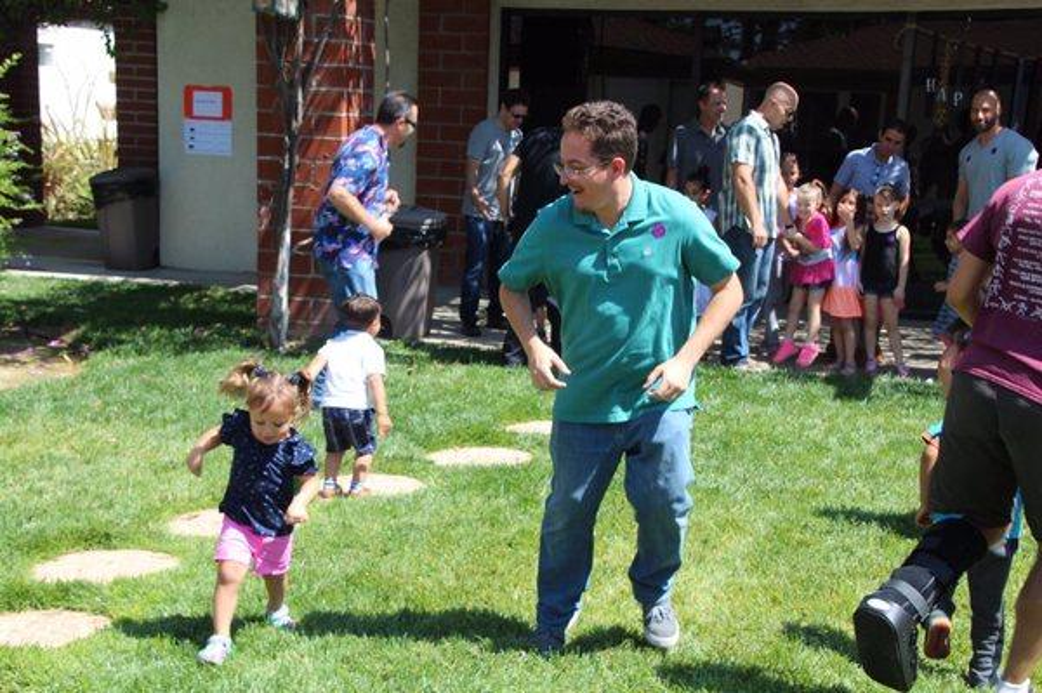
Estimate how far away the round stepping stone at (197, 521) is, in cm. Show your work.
Opposite edges: (167, 523), (221, 523)
Physical size: about 23.2 cm
Size in pixels = 221 - 167 = 54 px
Focal length: about 1290 px
Depth = focal length * physical size / size in pixels = 1290 * 23.2 / 54 = 554.2 cm
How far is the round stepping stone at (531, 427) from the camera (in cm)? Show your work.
Opposite edges: (505, 428), (551, 428)
Physical size: about 26.3 cm
Size in pixels = 551 - 505 = 46 px
Depth = focal length * physical size / size in pixels = 1290 * 26.3 / 46 = 737.5 cm
